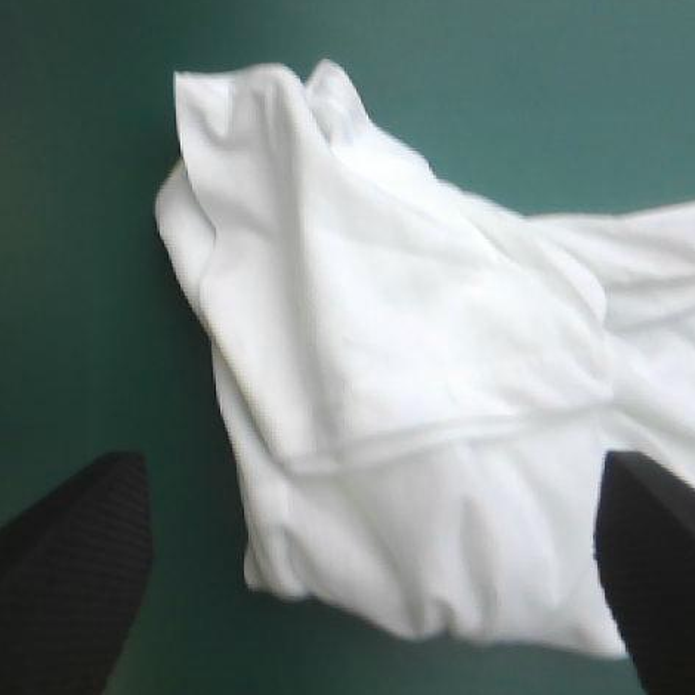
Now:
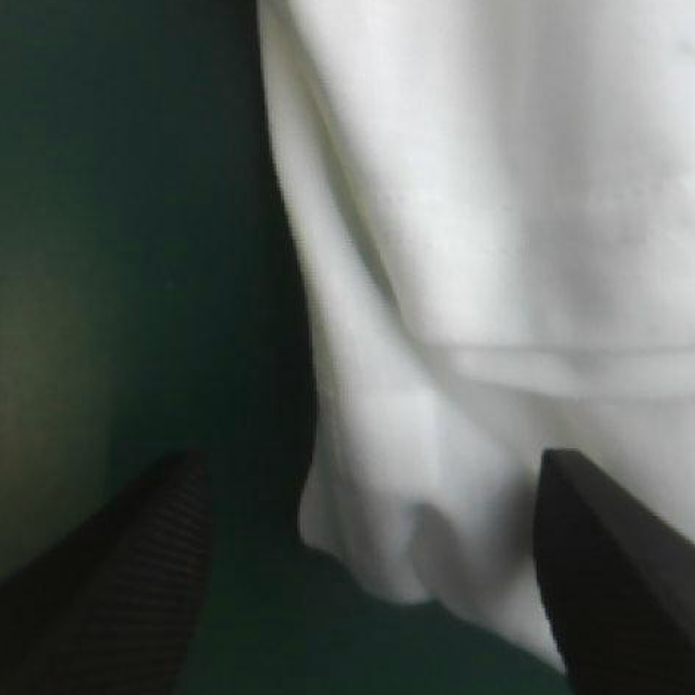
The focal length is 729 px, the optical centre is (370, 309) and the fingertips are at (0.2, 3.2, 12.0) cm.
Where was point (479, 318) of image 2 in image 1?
[299, 445]
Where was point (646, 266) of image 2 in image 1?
[346, 415]
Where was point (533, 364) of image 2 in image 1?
[321, 461]
